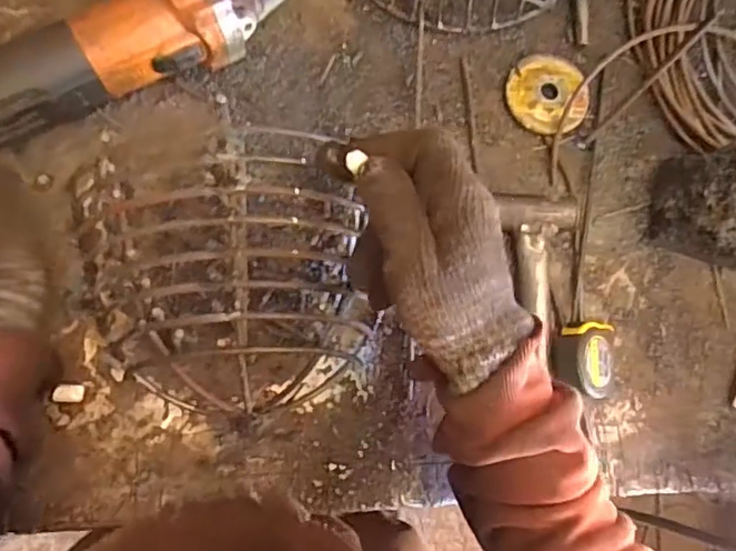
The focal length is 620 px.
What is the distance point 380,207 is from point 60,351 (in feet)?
0.907

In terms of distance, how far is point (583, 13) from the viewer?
0.533 m

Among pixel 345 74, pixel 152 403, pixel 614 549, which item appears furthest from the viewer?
pixel 345 74

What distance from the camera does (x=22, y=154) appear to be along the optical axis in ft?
1.591

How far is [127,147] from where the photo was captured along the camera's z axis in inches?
19.53

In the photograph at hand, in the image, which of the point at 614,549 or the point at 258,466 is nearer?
the point at 614,549

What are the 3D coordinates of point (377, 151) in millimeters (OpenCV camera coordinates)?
(6, -70, 346)

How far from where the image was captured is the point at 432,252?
0.323 meters

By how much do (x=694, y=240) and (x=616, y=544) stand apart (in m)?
0.268

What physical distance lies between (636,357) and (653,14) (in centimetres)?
30.3

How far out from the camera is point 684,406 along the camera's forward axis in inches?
19.82

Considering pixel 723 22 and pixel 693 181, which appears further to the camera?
pixel 723 22

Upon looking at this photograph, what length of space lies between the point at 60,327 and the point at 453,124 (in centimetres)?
34.9

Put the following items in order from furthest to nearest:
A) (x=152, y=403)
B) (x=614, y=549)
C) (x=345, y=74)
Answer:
(x=345, y=74) > (x=152, y=403) > (x=614, y=549)

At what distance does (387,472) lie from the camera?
1.543ft

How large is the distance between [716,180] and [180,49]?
40.9 centimetres

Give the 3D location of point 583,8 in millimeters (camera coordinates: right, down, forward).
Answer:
(189, -234, 533)

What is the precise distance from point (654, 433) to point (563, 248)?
169mm

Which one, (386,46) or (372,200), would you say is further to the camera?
(386,46)

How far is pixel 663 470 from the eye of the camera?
49.4 cm

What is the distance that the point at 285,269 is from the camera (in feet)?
1.620

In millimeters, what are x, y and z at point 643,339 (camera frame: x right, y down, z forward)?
(232, 54, 513)

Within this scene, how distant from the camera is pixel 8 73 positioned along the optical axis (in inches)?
17.02
